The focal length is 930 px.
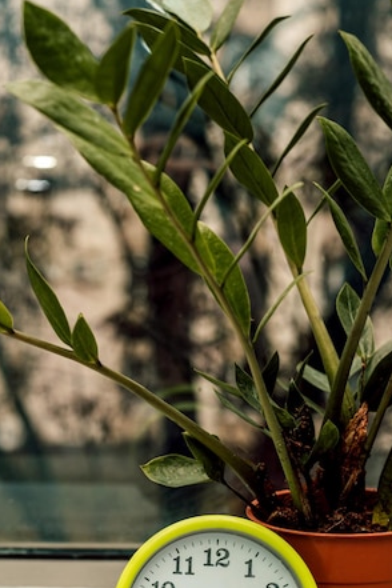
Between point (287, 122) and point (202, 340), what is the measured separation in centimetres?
24

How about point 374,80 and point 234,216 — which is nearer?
point 374,80

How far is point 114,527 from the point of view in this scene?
963 mm

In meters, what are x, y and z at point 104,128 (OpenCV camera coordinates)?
(-0.05, -0.10, 0.55)

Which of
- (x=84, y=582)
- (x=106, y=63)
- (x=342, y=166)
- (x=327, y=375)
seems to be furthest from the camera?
(x=84, y=582)

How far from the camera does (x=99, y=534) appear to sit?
0.96m

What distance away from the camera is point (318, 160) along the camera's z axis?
0.95 m

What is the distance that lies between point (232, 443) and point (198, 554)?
32cm

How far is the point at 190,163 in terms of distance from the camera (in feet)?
3.10

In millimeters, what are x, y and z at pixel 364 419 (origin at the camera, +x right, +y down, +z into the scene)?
(125, 93, 688)

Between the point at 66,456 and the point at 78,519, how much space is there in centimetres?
7

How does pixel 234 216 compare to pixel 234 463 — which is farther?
pixel 234 216

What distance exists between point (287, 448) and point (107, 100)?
30 centimetres

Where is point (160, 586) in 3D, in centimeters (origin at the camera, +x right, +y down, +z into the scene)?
(-2, 20, 64)

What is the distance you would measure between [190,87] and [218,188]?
281 millimetres

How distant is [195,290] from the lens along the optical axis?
955 mm

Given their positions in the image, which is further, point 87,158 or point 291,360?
point 291,360

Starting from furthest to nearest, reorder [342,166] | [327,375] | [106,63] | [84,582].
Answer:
[84,582], [327,375], [342,166], [106,63]

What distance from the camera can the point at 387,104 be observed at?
588 millimetres

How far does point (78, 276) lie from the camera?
3.13ft

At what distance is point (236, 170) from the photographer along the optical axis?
0.67 metres

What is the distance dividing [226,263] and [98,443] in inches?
13.4

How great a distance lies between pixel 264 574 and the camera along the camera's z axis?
64 centimetres
